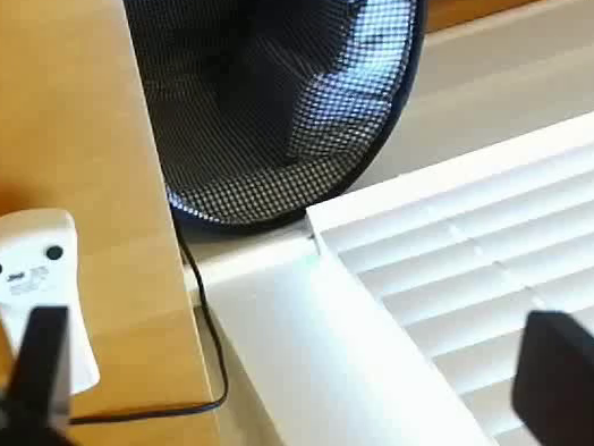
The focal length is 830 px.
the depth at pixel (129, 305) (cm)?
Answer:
about 51.1 centimeters
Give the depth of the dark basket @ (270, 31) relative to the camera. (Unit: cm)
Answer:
about 93.5 centimeters
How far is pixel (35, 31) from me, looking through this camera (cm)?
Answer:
about 41.0 centimeters
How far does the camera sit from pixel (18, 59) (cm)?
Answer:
about 41.3 centimeters
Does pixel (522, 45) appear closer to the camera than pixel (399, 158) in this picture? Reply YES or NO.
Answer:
NO
